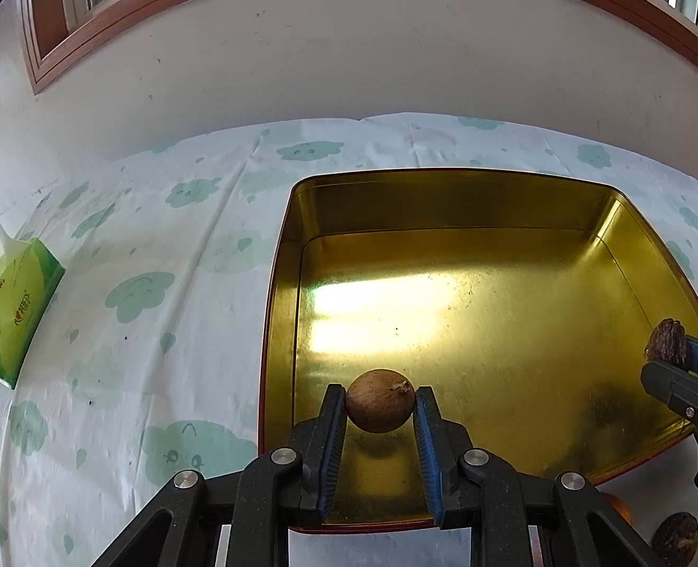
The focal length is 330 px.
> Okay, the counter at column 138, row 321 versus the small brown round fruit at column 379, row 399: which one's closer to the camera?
small brown round fruit
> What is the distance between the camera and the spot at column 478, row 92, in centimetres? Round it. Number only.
42
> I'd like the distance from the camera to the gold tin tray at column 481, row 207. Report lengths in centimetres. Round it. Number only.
20
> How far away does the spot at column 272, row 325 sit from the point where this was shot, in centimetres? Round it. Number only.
13
